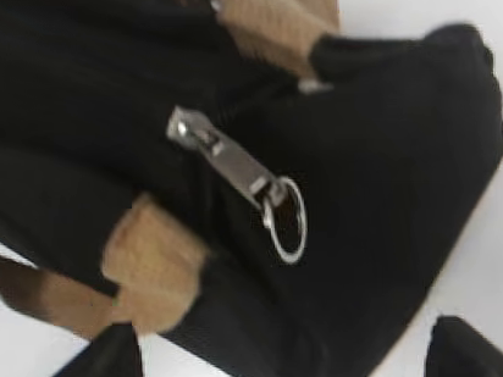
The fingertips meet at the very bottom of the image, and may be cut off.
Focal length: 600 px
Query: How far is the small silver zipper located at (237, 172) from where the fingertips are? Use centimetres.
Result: 4.7
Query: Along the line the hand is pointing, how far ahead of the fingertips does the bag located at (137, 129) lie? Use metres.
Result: 0.040
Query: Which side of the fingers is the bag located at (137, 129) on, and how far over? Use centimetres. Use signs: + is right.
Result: -3.4
